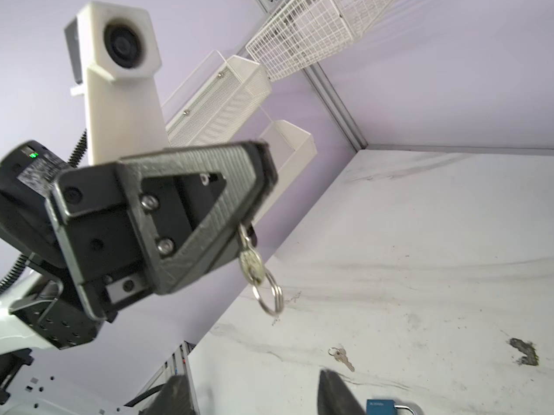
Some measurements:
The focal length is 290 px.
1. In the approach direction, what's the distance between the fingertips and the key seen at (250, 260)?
3.9 cm
